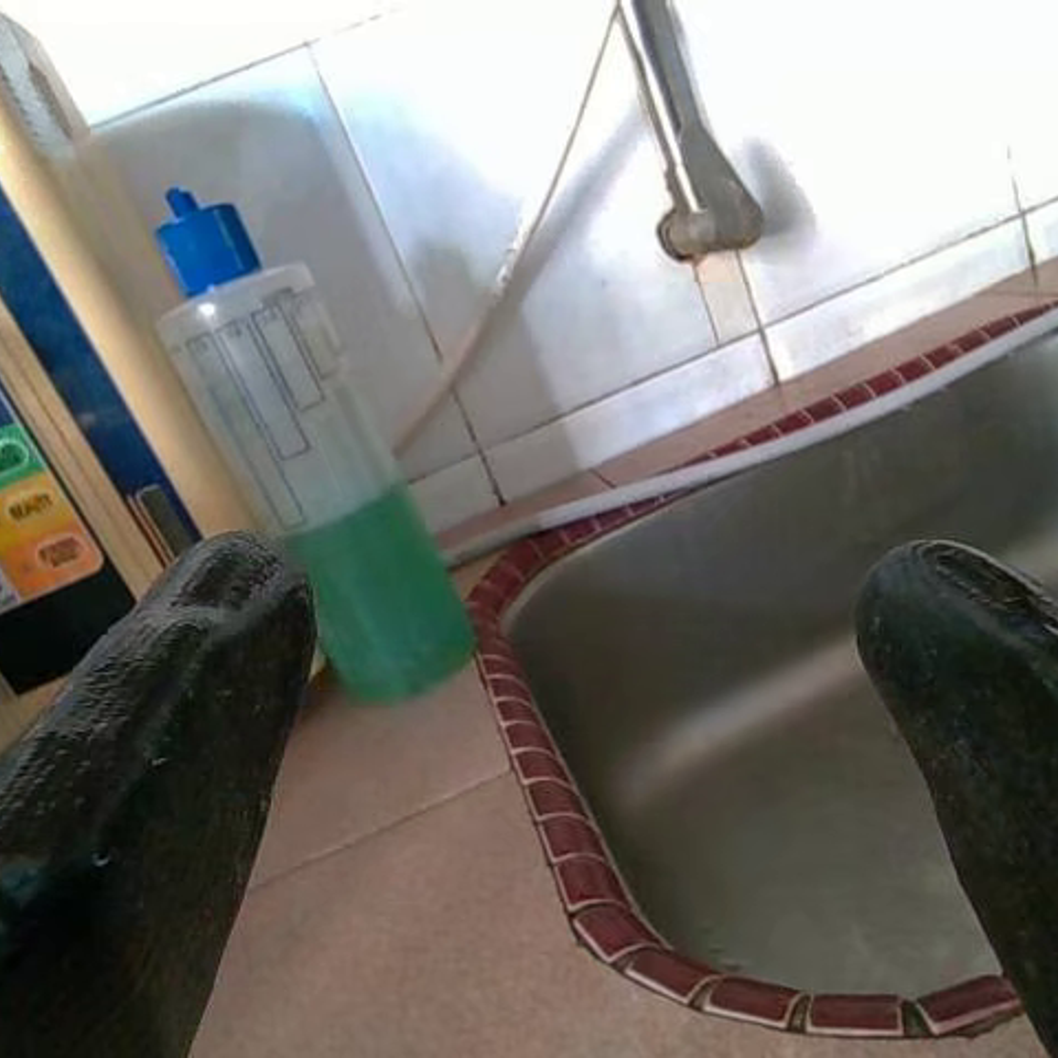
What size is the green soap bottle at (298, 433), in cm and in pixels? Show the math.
Actual size: about 21.6 cm
Opposite edges: (177, 189), (426, 688)
Size in the image = sqrt((426 - 177)^2 + (688 - 189)^2) = 558 px
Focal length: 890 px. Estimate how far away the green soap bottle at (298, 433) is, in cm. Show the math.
Distance = focal length * actual size / size in the image = 890 * 21.6 / 558 = 34.5 cm
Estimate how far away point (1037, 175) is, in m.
0.58
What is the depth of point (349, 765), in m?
0.34
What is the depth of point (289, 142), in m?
0.48
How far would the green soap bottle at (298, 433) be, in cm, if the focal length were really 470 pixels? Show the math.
Distance = focal length * actual size / size in the image = 470 * 21.6 / 558 = 18.2 cm
